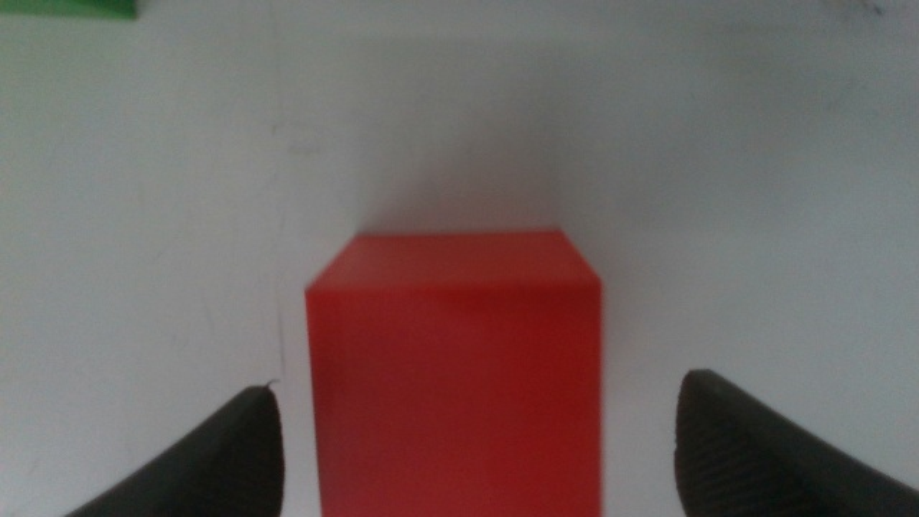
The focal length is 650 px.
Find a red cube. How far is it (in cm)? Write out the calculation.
Location: (453, 375)
Opposite edges: (312, 373), (600, 373)
Size in the image = 600 - 312 = 288 px
Physical size ~ 5.4 cm
Depth = focal length * physical size / size in the image = 650 * 5.4 / 288 = 12.2 cm
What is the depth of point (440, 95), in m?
0.15
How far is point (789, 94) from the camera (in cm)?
14.5
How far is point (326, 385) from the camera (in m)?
0.12
